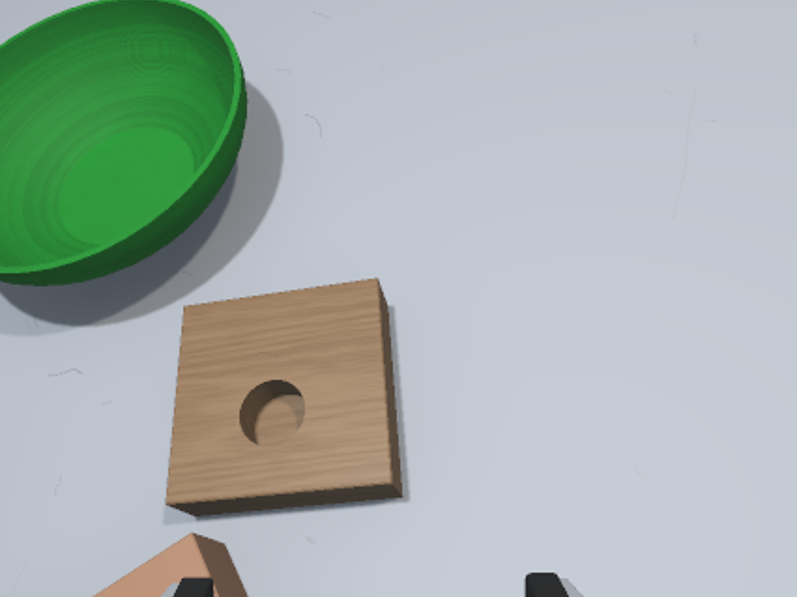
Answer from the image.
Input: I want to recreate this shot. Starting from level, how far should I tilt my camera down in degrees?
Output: Approx. 61°.
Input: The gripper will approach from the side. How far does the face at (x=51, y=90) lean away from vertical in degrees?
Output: Approx. 42°.
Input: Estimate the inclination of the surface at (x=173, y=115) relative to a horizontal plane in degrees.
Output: Approx. 29°.
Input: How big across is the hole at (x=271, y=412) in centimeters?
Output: Approx. 2 cm.
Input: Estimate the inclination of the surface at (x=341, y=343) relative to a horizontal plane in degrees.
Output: Approx. 0°.
